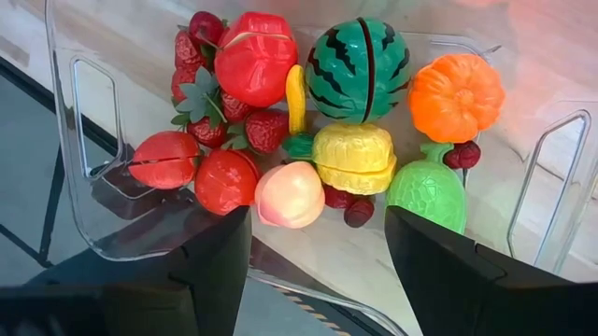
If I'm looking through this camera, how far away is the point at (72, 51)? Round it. 30 cm
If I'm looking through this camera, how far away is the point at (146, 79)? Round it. 27 cm
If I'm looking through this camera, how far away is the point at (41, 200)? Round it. 163 cm
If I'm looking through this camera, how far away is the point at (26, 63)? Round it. 32 cm
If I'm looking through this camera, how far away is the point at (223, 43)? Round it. 18 cm
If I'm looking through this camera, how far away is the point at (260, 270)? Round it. 29 cm
